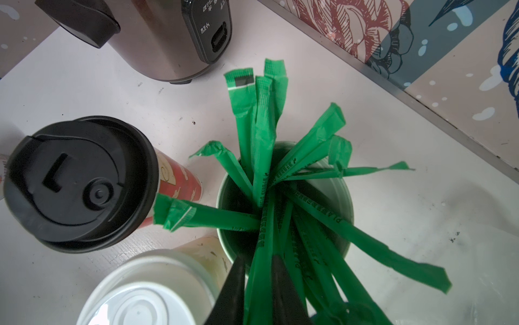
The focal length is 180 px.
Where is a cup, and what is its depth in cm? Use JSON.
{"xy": [163, 289], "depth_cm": 10.4}
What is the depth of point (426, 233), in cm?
28.5
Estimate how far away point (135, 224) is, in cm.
12.4
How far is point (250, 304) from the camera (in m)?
0.074
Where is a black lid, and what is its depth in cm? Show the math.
Pixel: (82, 179)
Opposite edges: (70, 121), (94, 249)
Size in pixels = √((94 − 70)² + (249 − 121)²) = 130 px
True size ≈ 8.0 cm
Depth = focal length × true size / size in pixels = 180 × 8.0 / 130 = 11.1 cm
